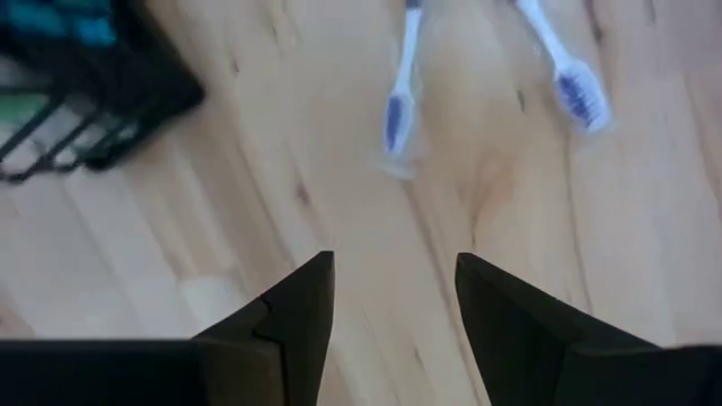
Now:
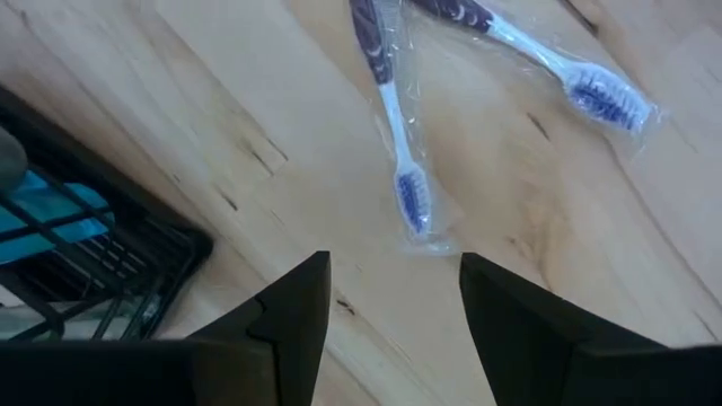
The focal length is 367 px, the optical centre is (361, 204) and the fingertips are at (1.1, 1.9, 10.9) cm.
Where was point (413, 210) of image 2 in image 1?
[393, 129]
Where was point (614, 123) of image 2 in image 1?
[578, 118]
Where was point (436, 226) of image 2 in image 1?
[406, 151]
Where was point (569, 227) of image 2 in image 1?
[510, 192]
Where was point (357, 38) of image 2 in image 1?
out of view
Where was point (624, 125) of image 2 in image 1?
[584, 123]
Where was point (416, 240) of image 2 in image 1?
[385, 156]
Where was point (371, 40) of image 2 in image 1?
out of view
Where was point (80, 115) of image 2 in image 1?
out of view
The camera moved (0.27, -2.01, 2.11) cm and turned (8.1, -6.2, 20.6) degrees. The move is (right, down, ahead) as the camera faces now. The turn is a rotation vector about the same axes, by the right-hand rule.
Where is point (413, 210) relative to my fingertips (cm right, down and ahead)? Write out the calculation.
In image 1: (393, 129)
Lens distortion: small
Corrected for the turn = (393, 129) rotated by (-8.1, 6.2, -20.6) degrees = (412, 167)
Shift in y = 167 - 210 = -43 px
Pixels from centre = 167 - 204 = -37 px
Depth = (focal length · move down - pixels from centre · move ahead) / shift = (367 · (-2.01) - (-37) · 2.11) / (-43) = (-737.67 - (-78.07)) / (-43) = -659.6 / (-43) = 15.3 cm
Right of the camera = (x - centre x) · depth / focal length = (413 - 361) · 15.3 / 367 = 2.2 cm
Down from the camera = (y - centre y) · depth / focal length = (210 - 204) · 15.3 / 367 = 0.3 cm
Offset = (right, down, depth) - fingertips = (2.2, 0.3, 15.3) - (1.1, 1.9, 10.9) = (1.1, -1.6, 4.4) cm
Between the fingers? no
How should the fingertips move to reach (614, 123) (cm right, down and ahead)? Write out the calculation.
In image 1: (578, 118)
Lens distortion: small
Corrected for the turn = (578, 118) rotated by (-8.1, 6.2, -20.6) degrees = (587, 87)
Shift in y = 87 - 123 = -36 px
Pixels from centre = 87 - 204 = -117 px
Depth = (focal length · move down - pixels from centre · move ahead) / shift = (367 · (-2.01) - (-117) · 2.11) / (-36) = (-737.67 - (-246.87)) / (-36) = -490.8 / (-36) = 13.6 cm
Right of the camera = (x - centre x) · depth / focal length = (614 - 361) · 13.6 / 367 = 9.4 cm
Down from the camera = (y - centre y) · depth / focal length = (123 - 204) · 13.6 / 367 = -3.0 cm
Offset = (right, down, depth) - fingertips = (9.4, -3.0, 13.6) - (1.1, 1.9, 10.9) = (8.3, -4.9, 2.7) cm
Between the fingers? no
